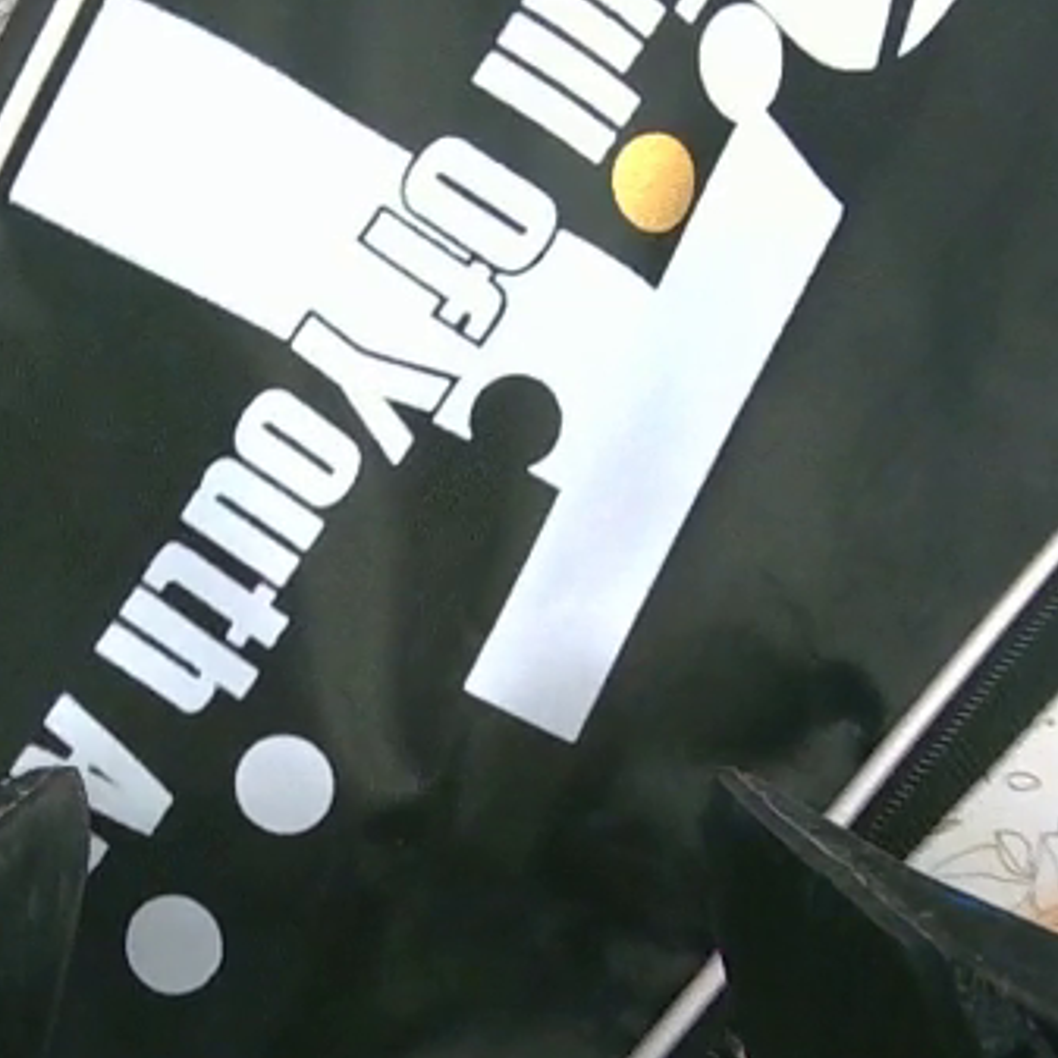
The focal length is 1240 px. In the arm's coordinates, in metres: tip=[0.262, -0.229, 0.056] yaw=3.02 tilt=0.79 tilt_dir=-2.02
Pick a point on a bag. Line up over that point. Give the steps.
Bag: at (830, 230)
Going straight down, the gripper lands at: (317, 735)
Offset right in the image ≈ 0.083 m
Offset up in the image ≈ 0.079 m
Image right, in the arm's axes = (cos(yaw), sin(yaw)) = (cos(3.02), sin(3.02)) = (-0.993, 0.121)
Image up, in the arm's axes = (-sin(yaw), cos(yaw)) = (-0.121, -0.993)
Move = offset right × image right + offset up × image up = 0.083 × (-0.993, 0.121) + 0.079 × (-0.121, -0.993) = (-0.092, -0.068) m
Goal = tip + move = (0.262, -0.229) + (-0.092, -0.068) = (0.170, -0.297) m
Length of the move = √((-0.092)² + (-0.068)²) = 0.114 m
Lined up already (within 0.02 m)? 0.114 ≥ 0.02, so no
